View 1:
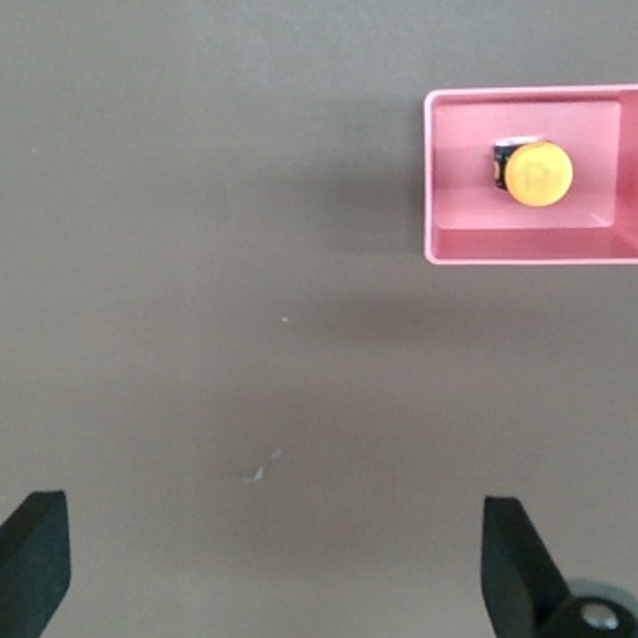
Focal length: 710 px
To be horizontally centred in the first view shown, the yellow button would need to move left.
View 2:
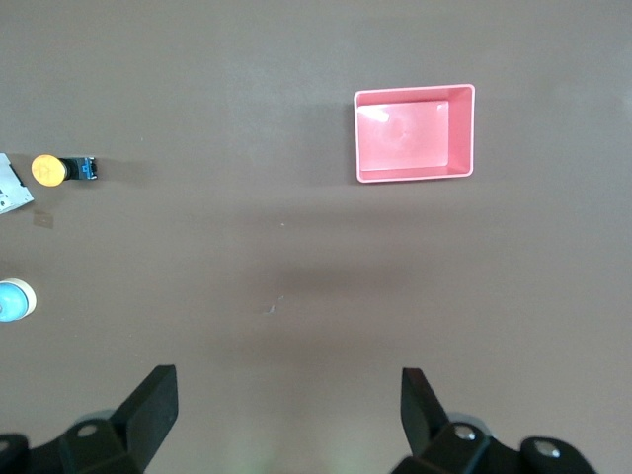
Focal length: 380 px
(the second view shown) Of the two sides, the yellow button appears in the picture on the left.
